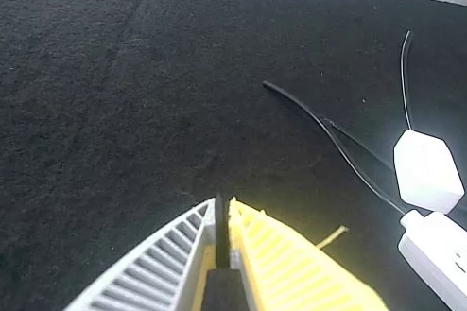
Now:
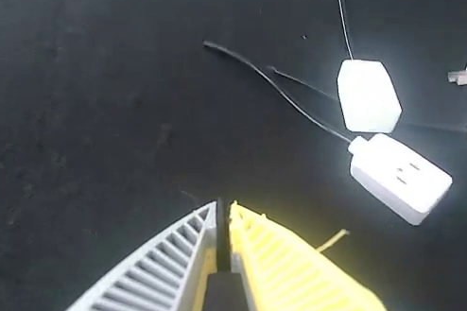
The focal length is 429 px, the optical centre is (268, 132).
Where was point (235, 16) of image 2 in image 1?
[298, 65]
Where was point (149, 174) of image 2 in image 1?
[184, 196]
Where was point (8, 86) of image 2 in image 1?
[59, 74]
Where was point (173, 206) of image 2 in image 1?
hidden
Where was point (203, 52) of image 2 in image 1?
[262, 90]
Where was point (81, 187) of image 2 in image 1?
[109, 192]
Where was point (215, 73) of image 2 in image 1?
[269, 112]
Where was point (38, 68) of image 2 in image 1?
[94, 65]
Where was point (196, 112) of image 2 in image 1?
[244, 144]
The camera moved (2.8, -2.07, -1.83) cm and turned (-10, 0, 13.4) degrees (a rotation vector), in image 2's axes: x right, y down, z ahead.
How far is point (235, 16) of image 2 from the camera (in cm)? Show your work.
In image 1: (298, 65)
Lens distortion: small
Corrected for the turn = (298, 65) rotated by (10, 0, -13.4) degrees = (273, -19)
Parallax in x = 273 - 235 = 38 px
Pixels from centre = 273 - 268 = 5 px
Depth = (focal length * move right - pixels from centre * move ahead) / parallax = (429 * 2.8 - 5 * (-1.83)) / 38 = (1201.2 - (-9.15)) / 38 = 1210.35 / 38 = 31.9 cm
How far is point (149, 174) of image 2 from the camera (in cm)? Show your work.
In image 1: (184, 196)
Lens distortion: small
Corrected for the turn = (184, 196) rotated by (10, 0, -13.4) degrees = (193, 139)
Parallax in x = 193 - 149 = 44 px
Pixels from centre = 193 - 268 = -75 px
Depth = (focal length * move right - pixels from centre * move ahead) / parallax = (429 * 2.8 - (-75) * (-1.83)) / 44 = (1201.2 - 137.25) / 44 = 1063.95 / 44 = 24.2 cm
